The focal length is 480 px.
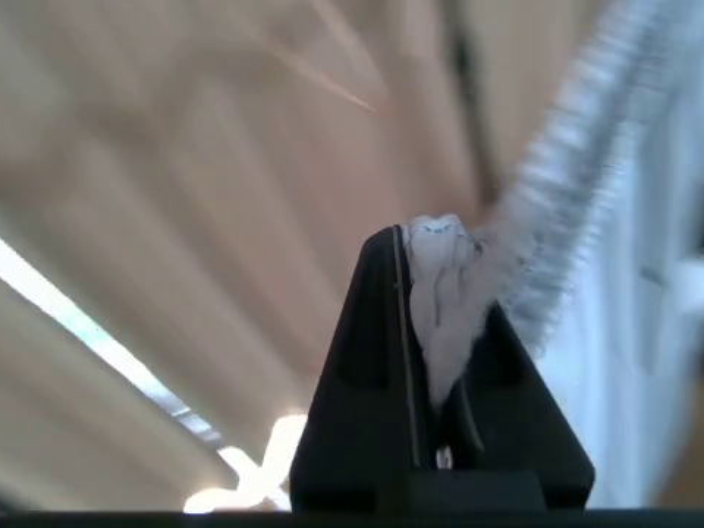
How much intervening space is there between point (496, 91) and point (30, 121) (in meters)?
0.86

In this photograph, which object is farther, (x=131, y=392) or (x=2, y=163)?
(x=131, y=392)

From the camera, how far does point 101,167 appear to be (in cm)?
70.5

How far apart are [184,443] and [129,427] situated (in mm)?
130

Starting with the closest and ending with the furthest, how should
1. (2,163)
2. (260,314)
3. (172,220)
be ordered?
(2,163), (172,220), (260,314)

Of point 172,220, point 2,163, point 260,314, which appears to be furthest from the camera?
point 260,314

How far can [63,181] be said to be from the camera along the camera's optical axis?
686 mm

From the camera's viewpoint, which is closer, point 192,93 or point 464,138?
point 192,93

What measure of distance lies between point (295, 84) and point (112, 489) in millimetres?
839

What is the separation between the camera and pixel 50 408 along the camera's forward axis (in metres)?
0.81

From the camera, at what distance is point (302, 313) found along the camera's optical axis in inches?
40.27

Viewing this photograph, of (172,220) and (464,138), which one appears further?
(464,138)

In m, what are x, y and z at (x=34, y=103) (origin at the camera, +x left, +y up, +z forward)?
(0.411, 0.208, 0.629)

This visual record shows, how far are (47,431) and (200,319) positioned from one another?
1.002 ft

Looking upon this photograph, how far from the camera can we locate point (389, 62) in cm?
86.8

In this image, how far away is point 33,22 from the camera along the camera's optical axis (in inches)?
23.36

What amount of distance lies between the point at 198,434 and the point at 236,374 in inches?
6.00

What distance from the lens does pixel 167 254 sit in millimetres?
815

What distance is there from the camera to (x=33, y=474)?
85.8cm

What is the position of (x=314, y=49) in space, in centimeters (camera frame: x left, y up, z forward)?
(6.4, 35.5, 78.9)

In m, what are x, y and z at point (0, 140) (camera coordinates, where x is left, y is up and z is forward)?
(0.452, 0.160, 0.627)

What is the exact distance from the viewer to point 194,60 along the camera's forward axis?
706 mm

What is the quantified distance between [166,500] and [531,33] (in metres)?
1.29
